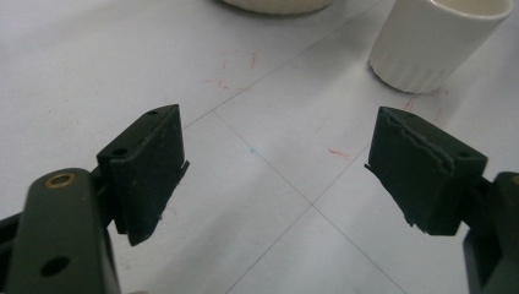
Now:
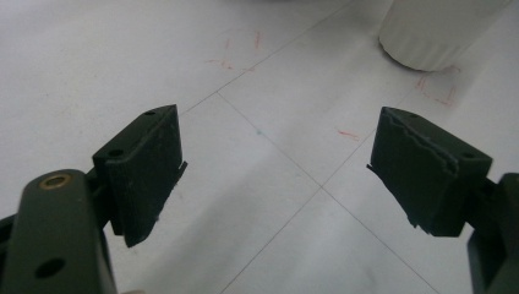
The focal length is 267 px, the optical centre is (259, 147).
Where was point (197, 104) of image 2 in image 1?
[194, 122]
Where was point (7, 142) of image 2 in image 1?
[8, 157]
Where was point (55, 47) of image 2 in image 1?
[60, 65]
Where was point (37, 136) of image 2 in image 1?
[37, 151]
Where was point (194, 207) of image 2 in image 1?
[187, 223]
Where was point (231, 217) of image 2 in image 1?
[223, 233]
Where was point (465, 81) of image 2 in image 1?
[452, 103]
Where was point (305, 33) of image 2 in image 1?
[299, 56]
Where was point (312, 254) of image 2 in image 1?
[302, 271]
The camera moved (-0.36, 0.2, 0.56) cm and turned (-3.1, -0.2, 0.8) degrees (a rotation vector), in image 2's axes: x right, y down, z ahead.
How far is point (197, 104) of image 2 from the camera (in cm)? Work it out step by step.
In image 1: (194, 122)
Lens distortion: small
With the camera's turn undone = (194, 122) rotated by (3.1, 0.2, -0.8) degrees = (194, 108)
Shift in y = 108 - 104 = 4 px, too small to triangulate
Estimated depth ≈ 17.3 cm
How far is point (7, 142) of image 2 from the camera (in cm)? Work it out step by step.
In image 1: (8, 157)
Lens distortion: small
With the camera's turn undone = (8, 157) rotated by (3.1, 0.2, -0.8) degrees = (10, 146)
Shift in y = 146 - 142 = 4 px, too small to triangulate
Estimated depth ≈ 14.9 cm
